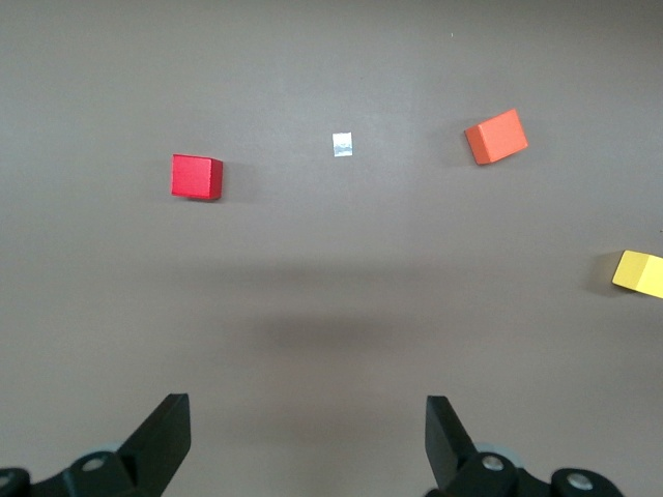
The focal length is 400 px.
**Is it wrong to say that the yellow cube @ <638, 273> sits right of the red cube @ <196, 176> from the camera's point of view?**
no

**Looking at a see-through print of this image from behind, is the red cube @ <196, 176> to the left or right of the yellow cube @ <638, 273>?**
right

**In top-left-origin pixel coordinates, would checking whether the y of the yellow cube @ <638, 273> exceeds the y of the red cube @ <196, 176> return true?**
yes

